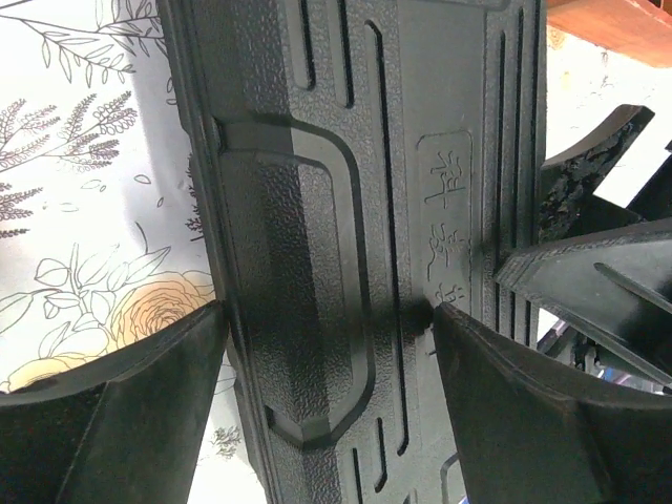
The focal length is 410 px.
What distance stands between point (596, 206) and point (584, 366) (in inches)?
9.19

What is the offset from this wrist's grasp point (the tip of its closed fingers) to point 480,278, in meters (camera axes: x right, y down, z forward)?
(0.059, -0.010, 0.010)

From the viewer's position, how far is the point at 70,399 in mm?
62

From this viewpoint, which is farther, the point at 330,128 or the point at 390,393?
the point at 390,393

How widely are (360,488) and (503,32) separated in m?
0.164

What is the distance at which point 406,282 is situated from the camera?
133 millimetres

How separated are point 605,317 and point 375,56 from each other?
129 mm

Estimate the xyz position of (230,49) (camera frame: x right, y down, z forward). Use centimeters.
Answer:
(-2.5, -4.7, 9.2)

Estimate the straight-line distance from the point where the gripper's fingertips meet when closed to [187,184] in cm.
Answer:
7.0

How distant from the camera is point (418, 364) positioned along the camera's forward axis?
0.478 ft

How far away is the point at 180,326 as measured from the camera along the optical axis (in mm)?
114

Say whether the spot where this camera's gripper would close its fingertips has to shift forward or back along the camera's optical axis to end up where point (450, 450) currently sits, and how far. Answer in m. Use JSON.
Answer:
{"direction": "forward", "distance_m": 0.023}

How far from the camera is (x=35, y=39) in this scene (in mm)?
119

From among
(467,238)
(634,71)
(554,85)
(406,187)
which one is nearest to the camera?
(406,187)

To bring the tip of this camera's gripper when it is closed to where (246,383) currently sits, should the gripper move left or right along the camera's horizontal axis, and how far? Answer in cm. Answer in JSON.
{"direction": "left", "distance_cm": 2.6}

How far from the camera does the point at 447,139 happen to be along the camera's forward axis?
133mm

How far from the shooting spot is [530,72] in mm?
158

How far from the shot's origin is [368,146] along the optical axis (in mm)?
112

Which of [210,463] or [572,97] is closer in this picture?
[210,463]

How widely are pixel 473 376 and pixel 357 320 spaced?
3.5cm

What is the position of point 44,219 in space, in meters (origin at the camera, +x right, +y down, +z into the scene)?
(-0.093, -0.012, 0.127)

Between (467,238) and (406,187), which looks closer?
(406,187)

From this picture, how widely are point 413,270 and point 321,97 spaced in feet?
0.205

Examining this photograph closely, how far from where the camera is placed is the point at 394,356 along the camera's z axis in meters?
0.135

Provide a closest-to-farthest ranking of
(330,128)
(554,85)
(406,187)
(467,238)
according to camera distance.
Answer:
(330,128)
(406,187)
(467,238)
(554,85)

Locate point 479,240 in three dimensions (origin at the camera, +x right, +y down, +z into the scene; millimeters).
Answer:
(53, -6, 154)

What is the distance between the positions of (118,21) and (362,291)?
0.117 m
